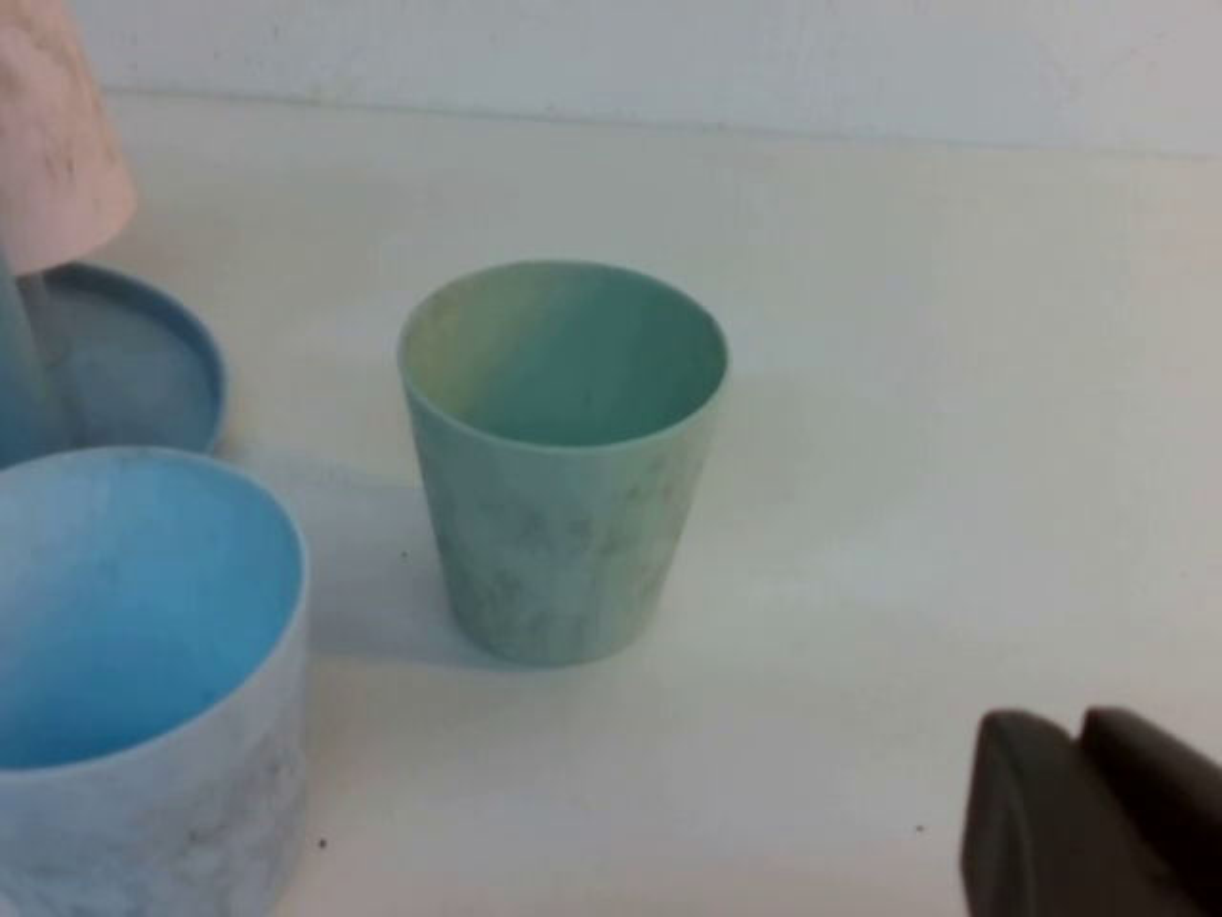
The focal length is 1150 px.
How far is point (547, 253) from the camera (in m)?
0.482
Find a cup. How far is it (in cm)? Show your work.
Location: (562, 381)
Opposite edges: (544, 263), (622, 647)
Apparent span = sqrt((622 - 544)**2 + (647 - 263)**2) = 392 px
Actual span ~ 10.6 cm
Depth = focal length * actual span / apparent span = 1150 * 10.6 / 392 = 31.1 cm
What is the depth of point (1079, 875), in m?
0.083
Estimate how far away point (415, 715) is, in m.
0.305
